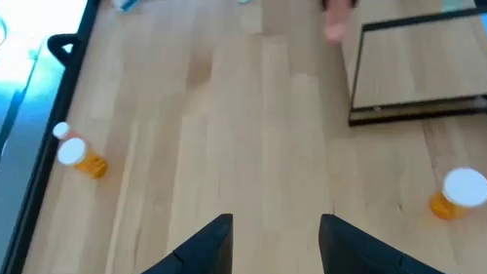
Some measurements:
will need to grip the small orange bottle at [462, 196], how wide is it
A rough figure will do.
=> 4 centimetres.
